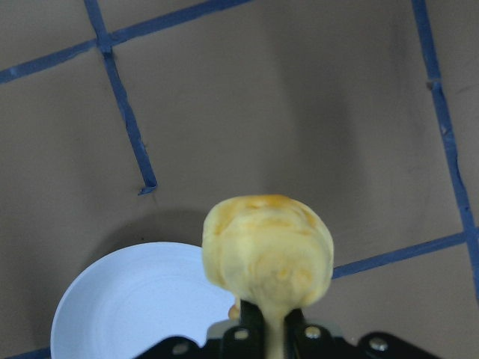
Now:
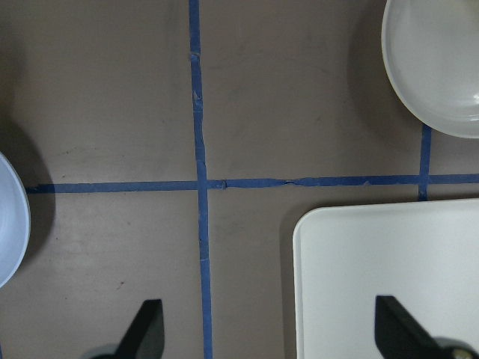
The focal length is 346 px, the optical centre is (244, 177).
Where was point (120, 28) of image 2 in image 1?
[338, 76]
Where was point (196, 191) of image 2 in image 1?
[465, 244]
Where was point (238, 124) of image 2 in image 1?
out of view
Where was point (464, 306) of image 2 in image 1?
out of view
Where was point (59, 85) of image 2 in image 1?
[276, 164]
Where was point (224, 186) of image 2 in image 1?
out of view
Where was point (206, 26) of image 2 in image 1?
[442, 43]
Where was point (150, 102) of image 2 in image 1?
[389, 154]
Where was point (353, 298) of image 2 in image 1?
out of view
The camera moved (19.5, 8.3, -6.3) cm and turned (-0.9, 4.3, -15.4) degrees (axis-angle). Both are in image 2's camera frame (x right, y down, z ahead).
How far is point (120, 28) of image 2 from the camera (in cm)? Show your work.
In image 1: (338, 76)
Lens distortion: small
Corrected for the turn = (338, 76) rotated by (0.9, -4.3, 15.4) degrees = (335, 97)
Disparity in x = 335 − 120 = 215 px
Pixels from centre = 335 − 244 = 91 px
Depth = (focal length × move right − pixels from centre × move ahead) ÷ disparity = (346 × 19.5 − 91 × (-6.3)) ÷ 215 = (6747 − (-573.3)) ÷ 215 = 7320.3 ÷ 215 = 34.0 cm
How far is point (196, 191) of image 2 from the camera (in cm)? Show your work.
In image 1: (465, 244)
Lens distortion: small
Corrected for the turn = (465, 244) rotated by (0.9, -4.3, 15.4) degrees = (406, 286)
Disparity in x = 406 − 196 = 210 px
Pixels from centre = 406 − 244 = 162 px
Depth = (focal length × move right − pixels from centre × move ahead) ÷ disparity = (346 × 19.5 − 162 × (-6.3)) ÷ 210 = (6747 − (-1020.6)) ÷ 210 = 7767.6 ÷ 210 = 37.0 cm
